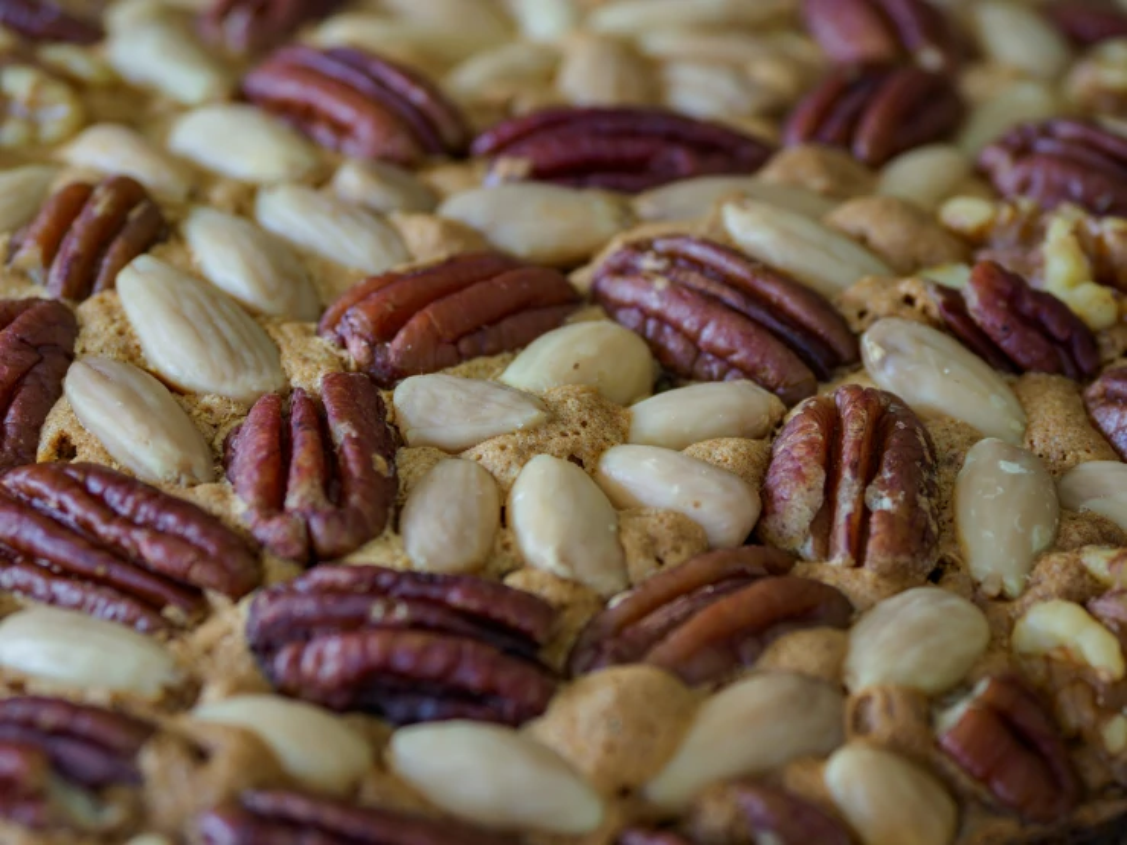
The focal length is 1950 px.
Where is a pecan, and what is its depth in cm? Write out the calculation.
Location: (403, 642)
Edges: (247, 627), (552, 676)
Span in the image = √((552 − 247)² + (676 − 627)²) = 309 px
Physical span ≈ 3.0 cm
Depth = focal length × physical span ÷ span in the image = 1950 × 3.0 ÷ 309 = 18.9 cm
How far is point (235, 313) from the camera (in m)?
0.233
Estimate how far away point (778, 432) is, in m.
0.225
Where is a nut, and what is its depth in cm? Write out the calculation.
Location: (494, 778)
Edges: (391, 743), (604, 813)
Span in the image = √((604 − 391)² + (813 − 743)²) = 224 px
Physical span ≈ 2.1 cm
Depth = focal length × physical span ÷ span in the image = 1950 × 2.1 ÷ 224 = 18.3 cm
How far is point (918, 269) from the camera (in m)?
0.253
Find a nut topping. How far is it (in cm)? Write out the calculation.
Location: (723, 314)
Edges: (598, 269), (854, 360)
Span in the image = √((854 − 598)² + (360 − 269)²) = 272 px
Physical span ≈ 3.3 cm
Depth = focal length × physical span ÷ span in the image = 1950 × 3.3 ÷ 272 = 23.7 cm
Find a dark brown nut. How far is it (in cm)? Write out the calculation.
Location: (328, 824)
Edges: (200, 818), (514, 839)
Span in the image = √((514 − 200)² + (839 − 818)²) = 315 px
Physical span ≈ 2.9 cm
Depth = focal length × physical span ÷ span in the image = 1950 × 2.9 ÷ 315 = 18.0 cm
